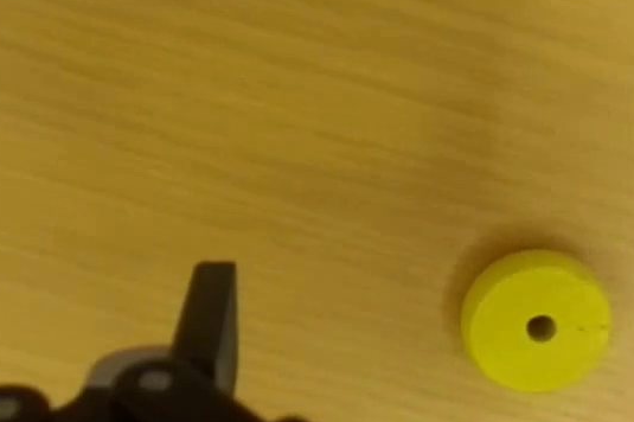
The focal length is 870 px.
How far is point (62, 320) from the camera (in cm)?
22.9
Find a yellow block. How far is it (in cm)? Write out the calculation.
Position in the image: (531, 355)
Opposite edges: (459, 320), (610, 320)
Size in the image = 610 − 459 = 151 px
True size ≈ 3.8 cm
Distance = focal length × true size ÷ size in the image = 870 × 3.8 ÷ 151 = 21.9 cm
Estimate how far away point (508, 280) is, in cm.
21.4
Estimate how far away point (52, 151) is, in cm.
21.4
